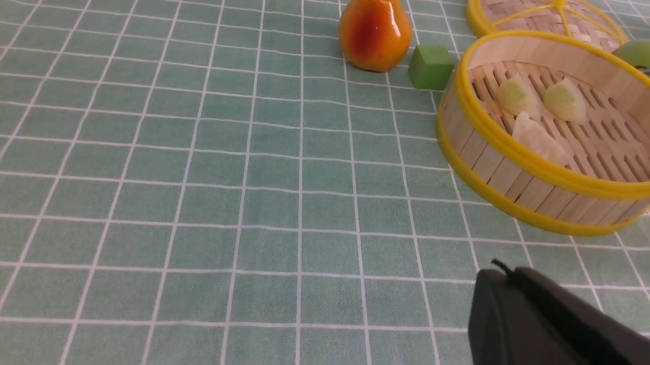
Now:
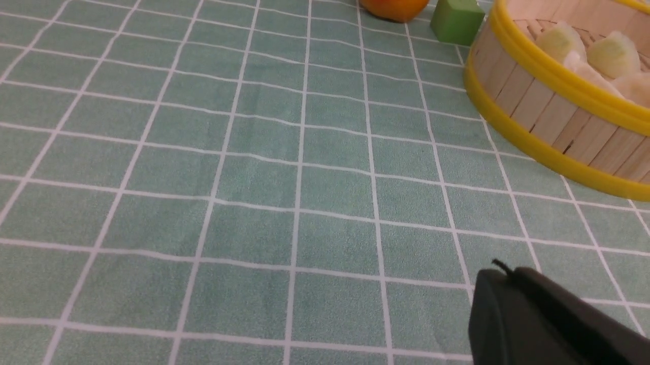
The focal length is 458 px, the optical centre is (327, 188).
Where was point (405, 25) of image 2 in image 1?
[386, 74]
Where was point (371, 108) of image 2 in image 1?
[357, 167]
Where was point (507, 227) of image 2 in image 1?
[465, 272]
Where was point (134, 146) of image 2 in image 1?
[170, 227]
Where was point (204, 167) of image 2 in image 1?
[226, 241]
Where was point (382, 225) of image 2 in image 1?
[365, 280]
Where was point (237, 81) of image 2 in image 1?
[245, 154]
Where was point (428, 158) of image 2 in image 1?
[404, 213]
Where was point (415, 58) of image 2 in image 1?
[394, 109]
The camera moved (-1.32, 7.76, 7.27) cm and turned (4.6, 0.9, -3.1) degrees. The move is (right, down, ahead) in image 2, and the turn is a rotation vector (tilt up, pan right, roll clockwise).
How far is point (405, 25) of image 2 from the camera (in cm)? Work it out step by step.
In image 1: (386, 74)
Lens distortion: small
Without the rotation = (386, 74) rotated by (-4.6, -0.9, 3.1) degrees = (383, 116)
Parallax in y = 116 - 25 = 91 px
Pixels from centre = 116 - 188 = -72 px
Depth = (focal length * move down - pixels from centre * move ahead) / parallax = (458 * 7.76 - (-72) * 7.27) / 91 = (3554.08 - (-523.44)) / 91 = 4077.52 / 91 = 44.8 cm
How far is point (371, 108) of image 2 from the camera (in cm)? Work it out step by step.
In image 1: (357, 167)
Lens distortion: small
Without the rotation = (357, 167) rotated by (-4.6, -0.9, 3.1) degrees = (350, 205)
Parallax in y = 205 - 108 = 97 px
Pixels from centre = 205 - 188 = 17 px
Depth = (focal length * move down - pixels from centre * move ahead) / parallax = (458 * 7.76 - 17 * 7.27) / 97 = (3554.08 - 123.59) / 97 = 3430.49 / 97 = 35.4 cm
